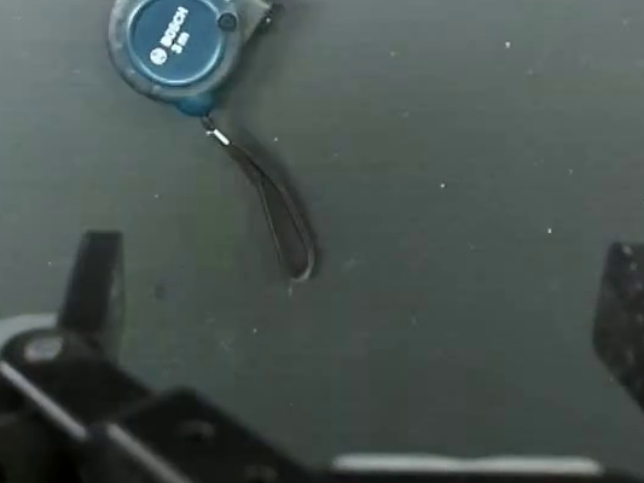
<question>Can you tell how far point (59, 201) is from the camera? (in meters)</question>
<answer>Looks like 0.426 m.</answer>
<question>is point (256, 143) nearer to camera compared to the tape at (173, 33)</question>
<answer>nope</answer>
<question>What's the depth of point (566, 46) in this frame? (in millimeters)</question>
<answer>405 mm.</answer>
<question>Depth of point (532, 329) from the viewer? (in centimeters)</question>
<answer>The camera is 46.3 cm from point (532, 329).</answer>
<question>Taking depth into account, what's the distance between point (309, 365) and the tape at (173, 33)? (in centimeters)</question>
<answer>About 19.2 cm apart.</answer>
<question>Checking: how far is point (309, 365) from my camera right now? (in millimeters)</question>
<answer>The depth is 468 mm.</answer>
